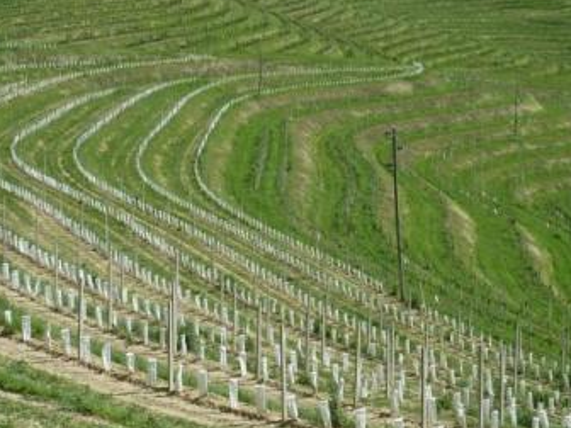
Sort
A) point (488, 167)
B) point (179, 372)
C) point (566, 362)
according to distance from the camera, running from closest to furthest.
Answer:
point (179, 372), point (566, 362), point (488, 167)

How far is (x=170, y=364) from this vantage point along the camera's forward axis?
2281 centimetres

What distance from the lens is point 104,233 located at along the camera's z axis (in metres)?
41.3

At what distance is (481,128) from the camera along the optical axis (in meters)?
79.6

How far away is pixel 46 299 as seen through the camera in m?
30.0

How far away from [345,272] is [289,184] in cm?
1471

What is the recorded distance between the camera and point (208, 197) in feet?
176

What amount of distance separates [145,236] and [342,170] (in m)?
24.8

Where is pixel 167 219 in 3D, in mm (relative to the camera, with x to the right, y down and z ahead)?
(-4706, 235, 45562)

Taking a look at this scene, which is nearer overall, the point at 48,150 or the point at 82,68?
the point at 48,150

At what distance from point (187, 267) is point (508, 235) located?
25677 mm

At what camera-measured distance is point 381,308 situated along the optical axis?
40.9 m

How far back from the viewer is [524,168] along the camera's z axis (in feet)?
244

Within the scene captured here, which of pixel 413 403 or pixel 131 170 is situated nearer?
pixel 413 403

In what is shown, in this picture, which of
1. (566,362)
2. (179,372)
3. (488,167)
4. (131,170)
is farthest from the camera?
(488,167)

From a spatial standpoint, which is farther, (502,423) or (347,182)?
(347,182)

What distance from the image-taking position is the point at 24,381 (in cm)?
2127

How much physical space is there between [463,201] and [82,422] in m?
46.7

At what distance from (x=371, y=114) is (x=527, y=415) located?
5164cm

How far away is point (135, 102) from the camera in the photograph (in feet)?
223

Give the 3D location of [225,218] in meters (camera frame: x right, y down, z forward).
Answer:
(-2.61, 0.18, 49.51)

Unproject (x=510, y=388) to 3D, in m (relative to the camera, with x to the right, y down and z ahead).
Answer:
(6.25, 4.83, 31.87)

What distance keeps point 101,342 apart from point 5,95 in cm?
3996
